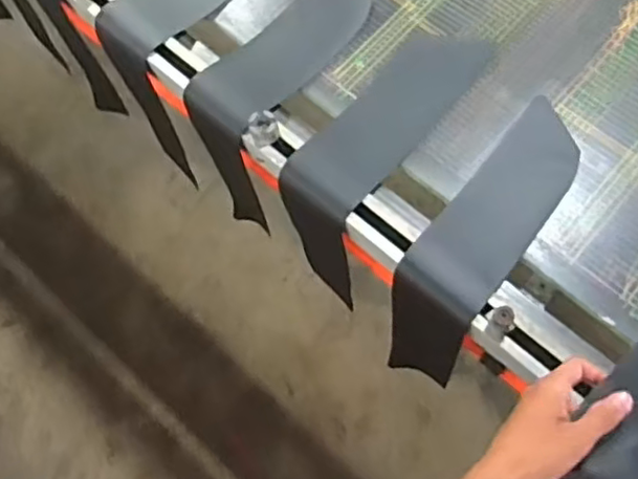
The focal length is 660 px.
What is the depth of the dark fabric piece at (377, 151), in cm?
101.0
